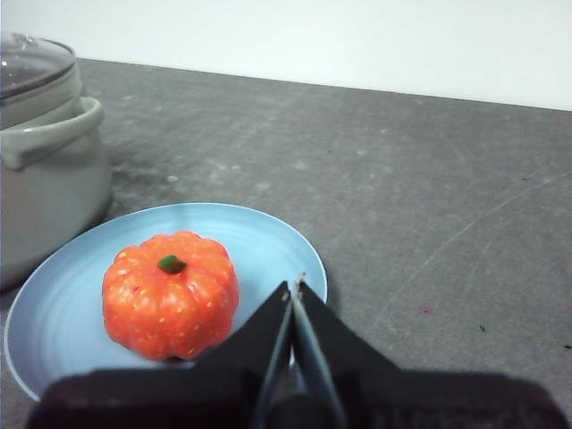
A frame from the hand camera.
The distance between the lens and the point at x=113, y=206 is 39.1 cm.
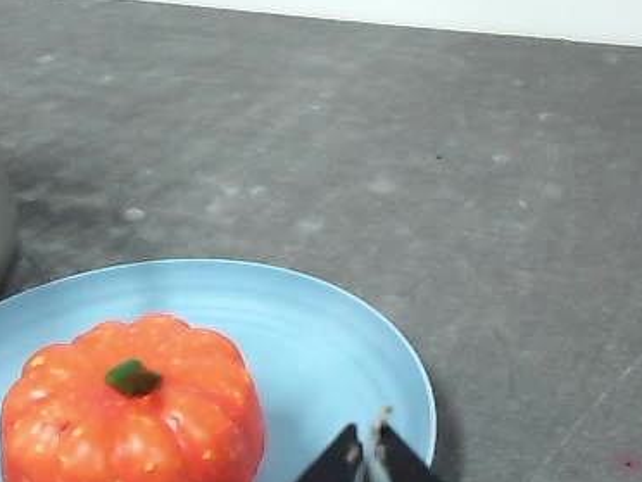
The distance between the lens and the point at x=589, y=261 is 39.1 cm.
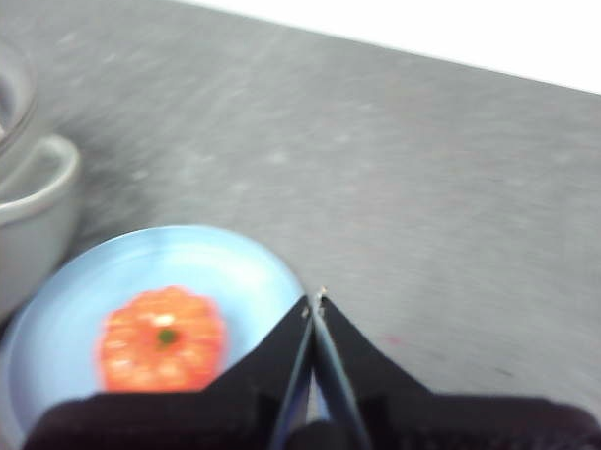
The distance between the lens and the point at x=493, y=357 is 35.1 cm.
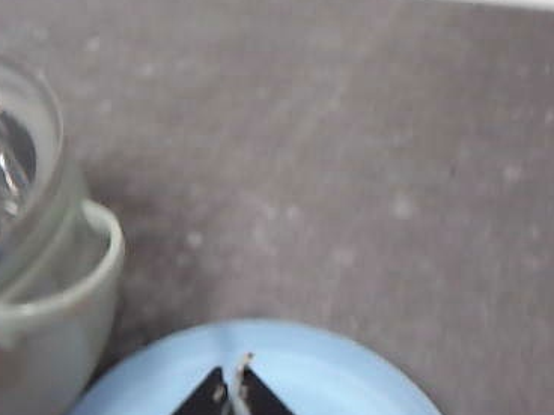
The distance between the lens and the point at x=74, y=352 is 31.0 cm.
